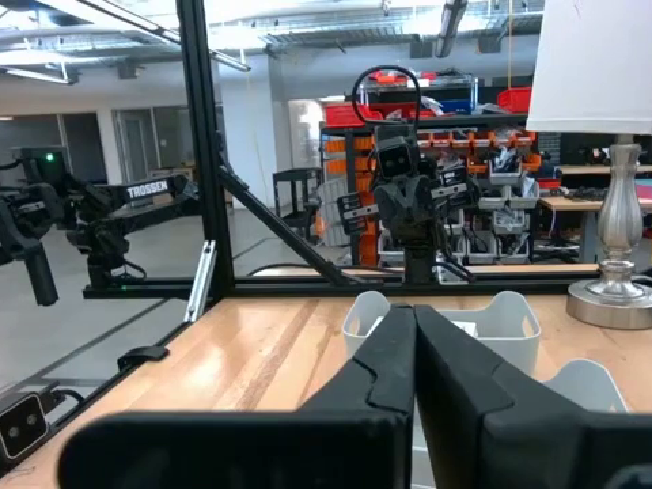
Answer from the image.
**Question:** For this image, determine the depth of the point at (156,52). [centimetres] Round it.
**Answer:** 510 centimetres

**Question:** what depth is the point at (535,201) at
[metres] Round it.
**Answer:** 2.03 metres

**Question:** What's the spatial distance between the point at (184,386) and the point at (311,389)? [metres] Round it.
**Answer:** 0.15 metres

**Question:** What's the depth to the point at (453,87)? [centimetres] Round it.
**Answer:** 339 centimetres

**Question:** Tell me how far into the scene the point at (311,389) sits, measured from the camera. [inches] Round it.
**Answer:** 19 inches

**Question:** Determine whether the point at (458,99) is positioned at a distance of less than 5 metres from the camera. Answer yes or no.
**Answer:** Yes

